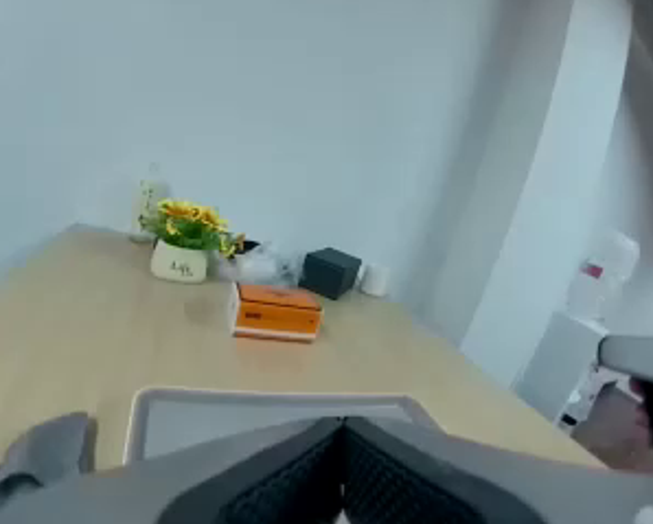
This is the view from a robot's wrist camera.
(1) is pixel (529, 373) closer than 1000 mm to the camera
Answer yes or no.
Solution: no
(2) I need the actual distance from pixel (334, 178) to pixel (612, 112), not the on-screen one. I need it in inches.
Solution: approx. 53.6 in
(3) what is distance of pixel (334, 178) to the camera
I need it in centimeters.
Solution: approx. 106.5 cm
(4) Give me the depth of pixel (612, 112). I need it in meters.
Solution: approx. 1.144 m
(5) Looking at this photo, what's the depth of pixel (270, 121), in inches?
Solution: approx. 36.6 in
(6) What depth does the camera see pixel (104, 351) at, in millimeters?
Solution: approx. 393 mm
